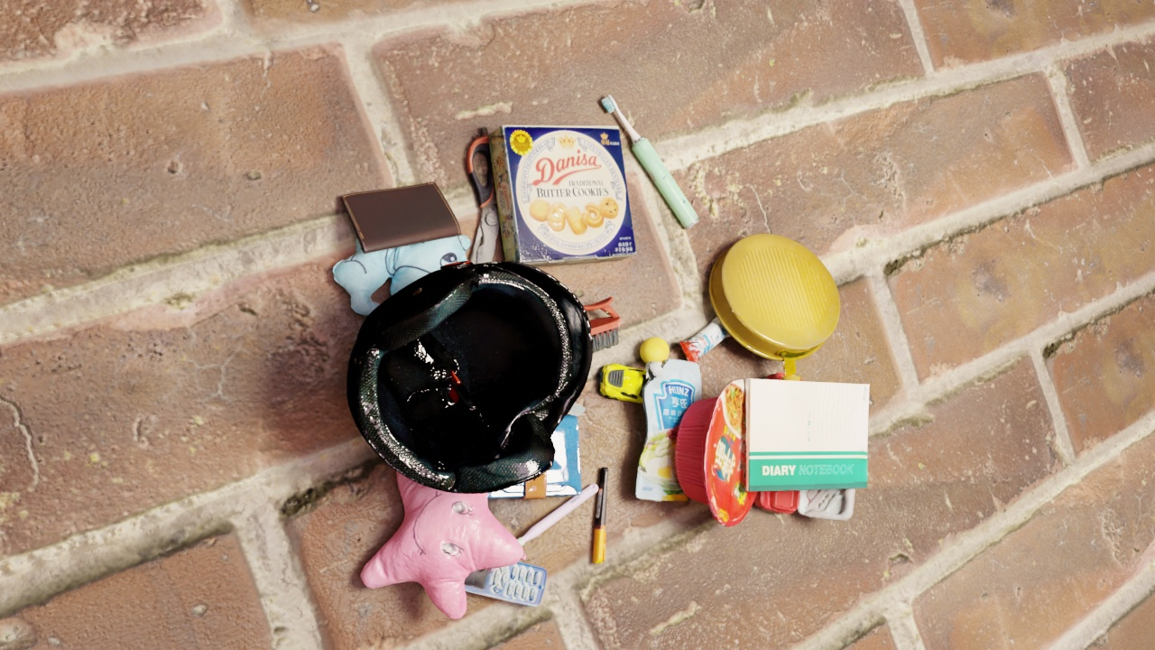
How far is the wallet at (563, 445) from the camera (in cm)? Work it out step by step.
Endpoints: (574, 415), (491, 498)
True size ≈ 14.8 cm
Apparent size = √((574 - 491)² + (498 - 415)²) = 117 px
Focal length ≈ 830 px
Distance = focal length × true size / apparent size = 830 × 14.8 / 117 = 105.0 cm
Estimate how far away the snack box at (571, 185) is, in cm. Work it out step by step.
Endpoints: (495, 194), (628, 194)
True size ≈ 17.7 cm
Apparent size = 628 - 495 = 133 px
Distance = focal length × true size / apparent size = 830 × 17.7 / 133 = 110.5 cm
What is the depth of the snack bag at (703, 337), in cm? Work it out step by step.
Endpoints: (683, 354), (724, 328)
True size ≈ 6.9 cm
Apparent size = √((724 - 683)² + (354 - 328)²) = 49 px
Distance = focal length × true size / apparent size = 830 × 6.9 / 49 = 116.9 cm
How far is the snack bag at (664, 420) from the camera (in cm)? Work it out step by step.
Endpoints: (674, 359), (664, 501)
True size ≈ 19.3 cm
Apparent size = √((674 - 664)² + (501 - 359)²) = 142 px
Distance = focal length × true size / apparent size = 830 × 19.3 / 142 = 112.8 cm
